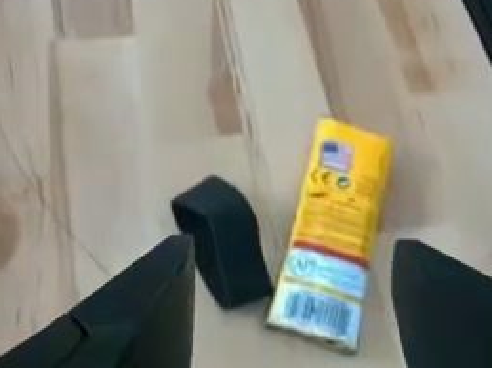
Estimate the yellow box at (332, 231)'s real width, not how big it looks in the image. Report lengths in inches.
1.3
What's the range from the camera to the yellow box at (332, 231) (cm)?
25.1
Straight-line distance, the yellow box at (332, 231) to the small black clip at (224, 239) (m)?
0.045
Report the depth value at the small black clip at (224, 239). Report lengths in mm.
240
